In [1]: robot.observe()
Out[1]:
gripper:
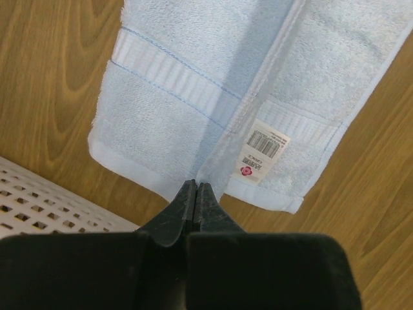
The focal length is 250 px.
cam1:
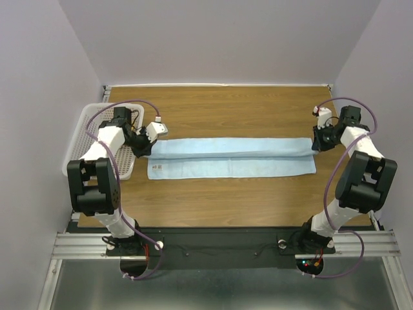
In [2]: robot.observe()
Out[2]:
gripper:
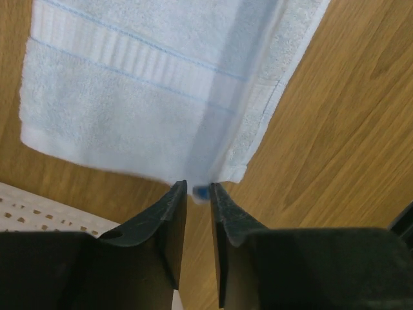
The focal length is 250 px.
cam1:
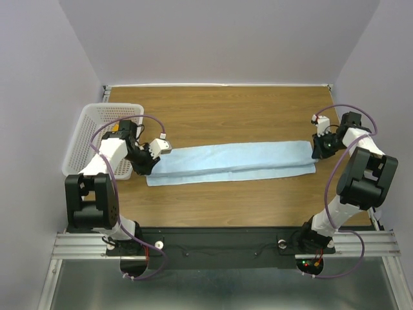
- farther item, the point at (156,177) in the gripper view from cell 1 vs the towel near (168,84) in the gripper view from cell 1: The point at (156,177) in the gripper view from cell 1
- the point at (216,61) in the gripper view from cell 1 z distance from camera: 16 centimetres
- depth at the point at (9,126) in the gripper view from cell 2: 18 centimetres
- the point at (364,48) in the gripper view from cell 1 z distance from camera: 17 centimetres
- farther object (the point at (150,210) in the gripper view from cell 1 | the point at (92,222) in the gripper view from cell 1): The point at (150,210) in the gripper view from cell 1
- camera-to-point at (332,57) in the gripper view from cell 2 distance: 17 centimetres
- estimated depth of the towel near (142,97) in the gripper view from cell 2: 17 centimetres
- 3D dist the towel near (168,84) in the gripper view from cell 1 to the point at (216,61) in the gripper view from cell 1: 3 centimetres
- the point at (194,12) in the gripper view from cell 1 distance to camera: 15 centimetres
